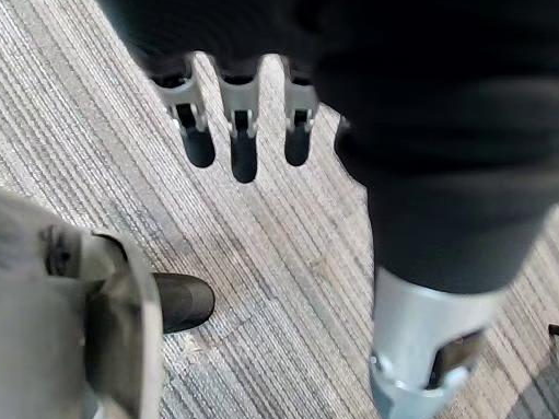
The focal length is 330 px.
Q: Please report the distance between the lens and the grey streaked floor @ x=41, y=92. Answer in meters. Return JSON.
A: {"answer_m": 0.377}
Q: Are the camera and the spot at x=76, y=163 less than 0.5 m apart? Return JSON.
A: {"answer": true}
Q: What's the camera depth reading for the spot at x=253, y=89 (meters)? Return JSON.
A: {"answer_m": 0.141}
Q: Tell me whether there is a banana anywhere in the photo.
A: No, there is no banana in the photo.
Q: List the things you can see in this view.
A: Robot fingers, dark robot parts, a dark rounded tip, streaked grey floor
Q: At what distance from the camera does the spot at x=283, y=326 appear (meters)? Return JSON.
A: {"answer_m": 0.412}
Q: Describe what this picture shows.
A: A close view from a robot's wrist shows black and light grey robotic hand parts above a floor with grey and beige streaks.
